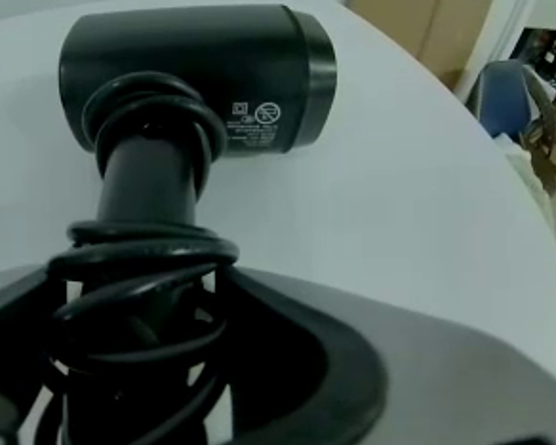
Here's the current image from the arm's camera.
What's the camera's distance to point (305, 187) (cm)? Format: JSON
Answer: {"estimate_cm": 16.7}
Point (94, 164) or point (120, 141): which one is nearer the camera? Format: JSON
Answer: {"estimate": "point (120, 141)"}
Would point (290, 143) be more than 25 cm from the camera in this shot? Format: JSON
Answer: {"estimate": false}
How far is point (187, 208) from me, looking through this camera (cm)? Format: JSON
Answer: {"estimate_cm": 10.3}
checking depth order, point (39, 120) or point (139, 162) nearer the camera? Format: JSON
Answer: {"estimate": "point (139, 162)"}
